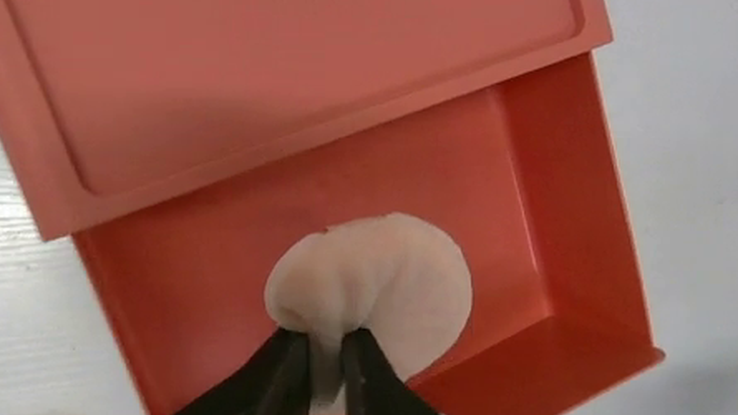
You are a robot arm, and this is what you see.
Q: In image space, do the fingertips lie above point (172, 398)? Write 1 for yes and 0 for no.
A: 1
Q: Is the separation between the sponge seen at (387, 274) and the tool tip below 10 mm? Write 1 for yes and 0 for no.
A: 0
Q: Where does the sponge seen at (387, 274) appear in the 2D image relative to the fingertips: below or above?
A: above
